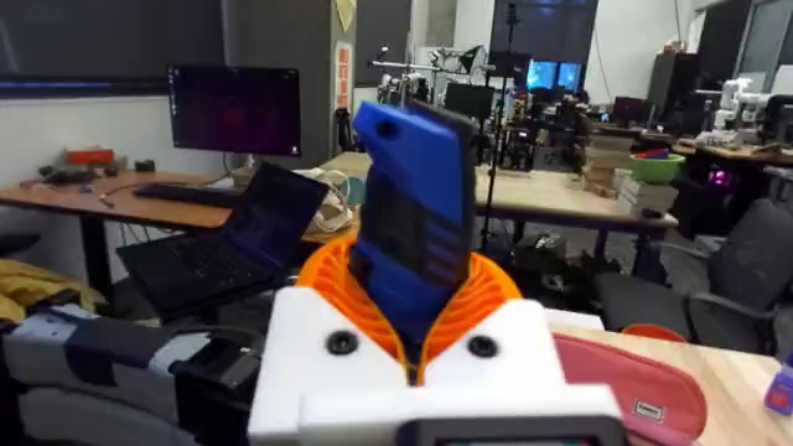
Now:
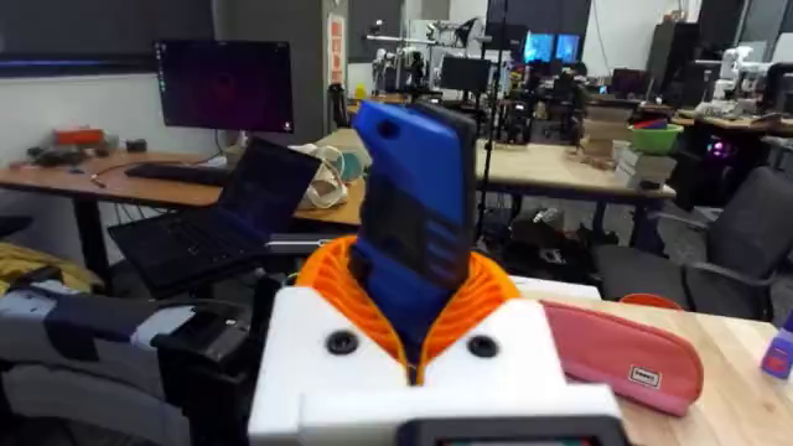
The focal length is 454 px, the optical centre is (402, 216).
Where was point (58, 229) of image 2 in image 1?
[64, 247]
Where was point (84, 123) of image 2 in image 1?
[95, 143]
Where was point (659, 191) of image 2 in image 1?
[662, 220]
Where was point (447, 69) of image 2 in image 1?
[451, 96]
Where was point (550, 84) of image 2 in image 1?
[552, 111]
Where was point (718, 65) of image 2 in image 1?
[718, 95]
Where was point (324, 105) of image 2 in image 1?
[329, 130]
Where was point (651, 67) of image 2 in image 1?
[652, 96]
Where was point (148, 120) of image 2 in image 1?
[157, 142]
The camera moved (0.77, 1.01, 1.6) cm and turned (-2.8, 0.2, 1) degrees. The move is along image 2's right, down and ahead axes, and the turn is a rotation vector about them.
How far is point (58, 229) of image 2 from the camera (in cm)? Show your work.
Same point in image 1: (64, 247)
Lens distortion: small
With the camera's turn undone = (64, 247) rotated by (2.8, -0.2, -1) degrees = (63, 231)
Parallax in x = 63 - 58 = 5 px, too small to triangulate
Estimated depth: about 201.0 cm
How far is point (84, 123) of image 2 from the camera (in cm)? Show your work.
Same point in image 1: (95, 143)
Lens distortion: small
With the camera's turn undone = (95, 143) rotated by (2.8, -0.2, -1) degrees = (89, 125)
Parallax in x = 89 - 84 = 5 px, too small to triangulate
Estimated depth: about 197.7 cm
